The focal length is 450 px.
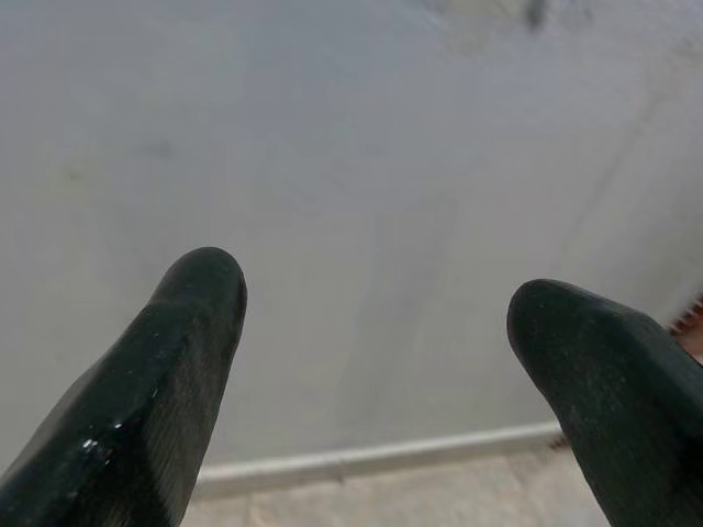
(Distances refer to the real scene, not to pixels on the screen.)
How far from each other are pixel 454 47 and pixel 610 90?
0.175 m

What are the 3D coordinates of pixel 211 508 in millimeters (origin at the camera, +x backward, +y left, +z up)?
(-791, 253, -437)

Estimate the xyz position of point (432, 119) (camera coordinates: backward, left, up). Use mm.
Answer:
(-402, -71, 130)

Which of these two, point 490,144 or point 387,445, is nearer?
point 490,144

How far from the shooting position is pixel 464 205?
48.0 cm

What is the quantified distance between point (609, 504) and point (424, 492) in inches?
35.27

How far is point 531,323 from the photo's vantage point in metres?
0.097

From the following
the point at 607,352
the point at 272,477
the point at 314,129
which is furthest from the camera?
the point at 272,477

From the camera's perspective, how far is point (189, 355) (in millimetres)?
66

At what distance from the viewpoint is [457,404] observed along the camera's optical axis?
783 mm

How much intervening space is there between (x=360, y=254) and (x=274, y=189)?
0.127 meters

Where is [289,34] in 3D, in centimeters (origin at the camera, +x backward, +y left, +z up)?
(-32.9, 4.7, 16.9)

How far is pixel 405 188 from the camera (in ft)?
1.466

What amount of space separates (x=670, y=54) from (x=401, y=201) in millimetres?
282

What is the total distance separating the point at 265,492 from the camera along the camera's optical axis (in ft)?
2.698

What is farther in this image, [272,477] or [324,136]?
[272,477]

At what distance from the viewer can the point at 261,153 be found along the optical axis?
388 millimetres

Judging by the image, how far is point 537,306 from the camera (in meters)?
0.095

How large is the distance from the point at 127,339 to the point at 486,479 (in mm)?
989

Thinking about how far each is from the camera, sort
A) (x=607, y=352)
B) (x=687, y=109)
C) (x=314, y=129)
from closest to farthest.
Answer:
(x=607, y=352) → (x=314, y=129) → (x=687, y=109)

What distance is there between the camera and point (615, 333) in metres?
0.072

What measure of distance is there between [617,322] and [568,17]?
38.7 centimetres

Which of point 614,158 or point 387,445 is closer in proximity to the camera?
point 614,158
